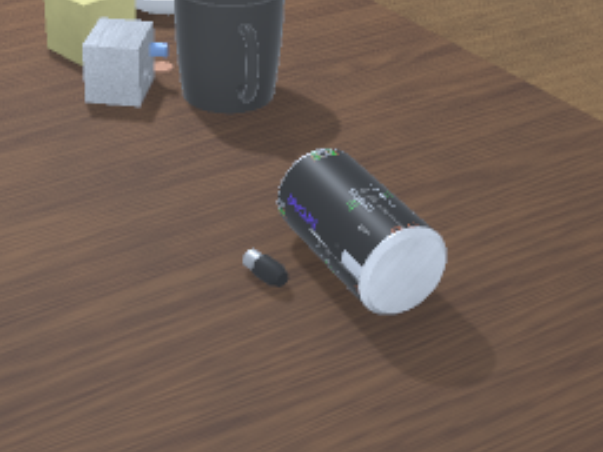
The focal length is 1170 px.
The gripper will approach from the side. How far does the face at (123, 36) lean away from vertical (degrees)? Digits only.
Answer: 89
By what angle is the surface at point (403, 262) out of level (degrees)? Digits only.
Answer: 90
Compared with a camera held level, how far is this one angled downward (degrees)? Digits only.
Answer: 32
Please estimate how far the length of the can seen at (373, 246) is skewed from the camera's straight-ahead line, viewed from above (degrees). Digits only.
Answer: 30
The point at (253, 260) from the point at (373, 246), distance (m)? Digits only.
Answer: 0.098
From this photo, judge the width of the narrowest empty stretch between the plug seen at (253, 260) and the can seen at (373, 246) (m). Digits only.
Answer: 0.024
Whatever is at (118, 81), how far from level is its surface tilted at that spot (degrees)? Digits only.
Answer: 90
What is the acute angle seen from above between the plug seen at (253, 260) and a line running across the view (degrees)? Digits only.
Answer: 48
